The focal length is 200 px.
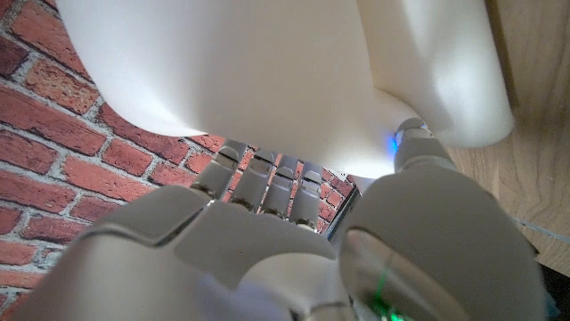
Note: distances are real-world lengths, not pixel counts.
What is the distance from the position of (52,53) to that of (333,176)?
33.27 inches

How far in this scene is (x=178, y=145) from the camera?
513mm

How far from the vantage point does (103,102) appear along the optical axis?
1.355 feet

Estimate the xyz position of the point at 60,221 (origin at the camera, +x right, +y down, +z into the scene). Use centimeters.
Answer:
(-50.8, 11.0, 44.0)

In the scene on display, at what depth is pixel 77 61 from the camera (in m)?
0.377

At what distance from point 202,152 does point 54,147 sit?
0.277 m

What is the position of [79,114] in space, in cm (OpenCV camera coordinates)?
(-42.4, -10.0, 40.1)

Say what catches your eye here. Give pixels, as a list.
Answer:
- pale foam (267, 70)

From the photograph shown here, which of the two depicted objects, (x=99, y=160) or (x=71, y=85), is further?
(x=99, y=160)

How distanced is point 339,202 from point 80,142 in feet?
2.949

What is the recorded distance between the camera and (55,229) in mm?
441

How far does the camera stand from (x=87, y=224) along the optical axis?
46.7cm

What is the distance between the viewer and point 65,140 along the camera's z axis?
401 millimetres

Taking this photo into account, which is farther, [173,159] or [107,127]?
[173,159]

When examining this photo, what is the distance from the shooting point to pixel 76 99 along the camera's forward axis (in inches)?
15.40

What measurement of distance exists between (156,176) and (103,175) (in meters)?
0.100

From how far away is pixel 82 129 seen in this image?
0.409m

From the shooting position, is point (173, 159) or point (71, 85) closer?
point (71, 85)
